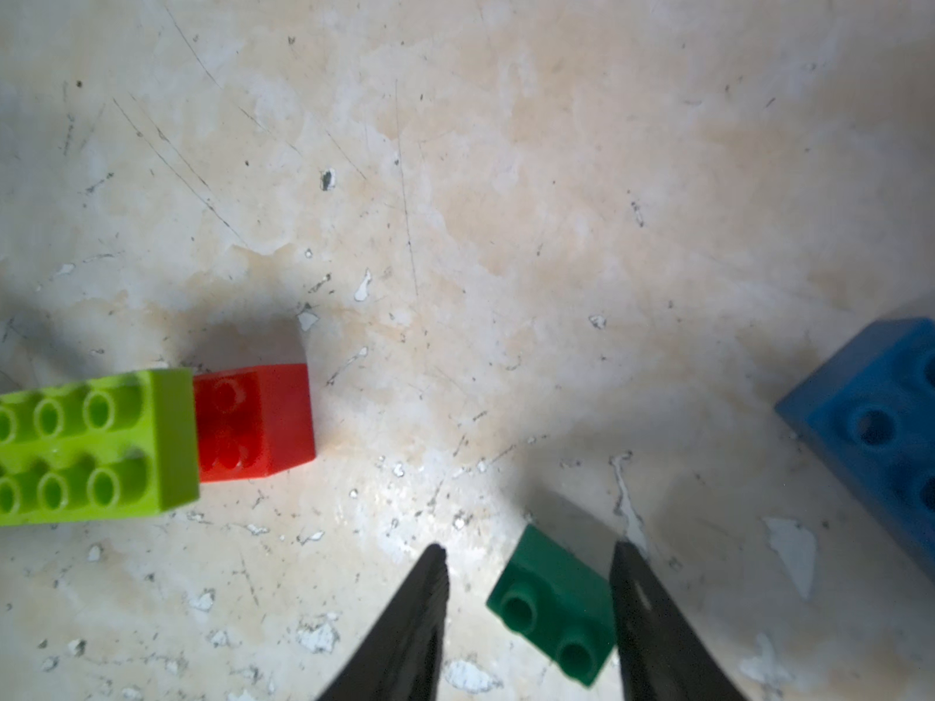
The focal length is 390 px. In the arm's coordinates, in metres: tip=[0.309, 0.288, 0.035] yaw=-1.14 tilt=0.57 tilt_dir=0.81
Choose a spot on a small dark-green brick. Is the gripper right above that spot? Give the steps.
Small dark-green brick: pixel (551, 614)
Where the gripper would land: (525, 553)
Gap right in the image: about 0.007 m
Gap up in the image: about -0.011 m
Image right, in the arm's axes = (cos(yaw), sin(yaw)) = (cos(-1.14), sin(-1.14)) = (0.418, -0.909)
Image up, in the arm's axes = (-sin(yaw), cos(yaw)) = (0.909, 0.418)
Move = gap right * image right + gap up * image up = 0.007 * (0.418, -0.909) + (-0.011) * (0.909, 0.418) = (-0.007, -0.011) m
Goal = tip + move = (0.309, 0.288) + (-0.007, -0.011) = (0.302, 0.277) m
Length of the move = sqrt((-0.007)^2 + (-0.011)^2) = 0.013 m
Lined up (within 0.02 m)? 0.013 < 0.02, so yes
